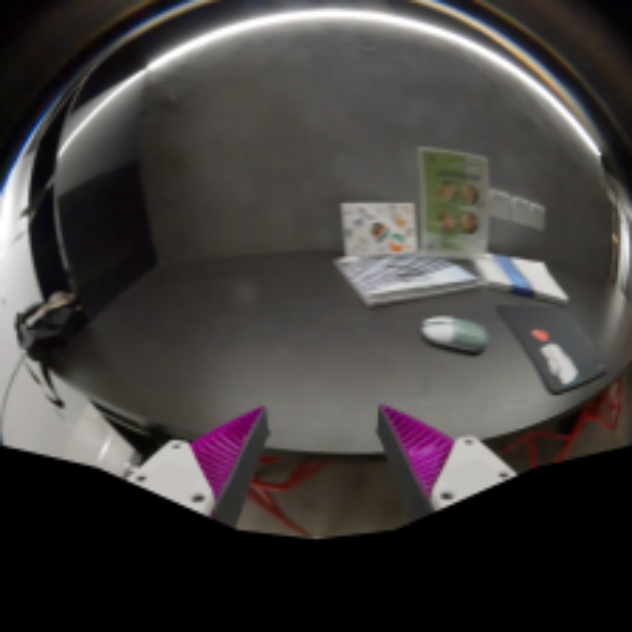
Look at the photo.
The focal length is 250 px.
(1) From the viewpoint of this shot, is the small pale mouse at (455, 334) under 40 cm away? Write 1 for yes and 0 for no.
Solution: 1
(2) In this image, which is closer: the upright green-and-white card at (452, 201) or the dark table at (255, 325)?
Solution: The dark table.
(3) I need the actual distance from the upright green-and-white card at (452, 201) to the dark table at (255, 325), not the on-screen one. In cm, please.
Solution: 58 cm.
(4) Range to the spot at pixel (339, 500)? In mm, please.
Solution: 955 mm.
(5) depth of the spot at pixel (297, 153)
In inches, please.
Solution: 23 in.
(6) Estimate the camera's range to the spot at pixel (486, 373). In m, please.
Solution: 0.28 m.
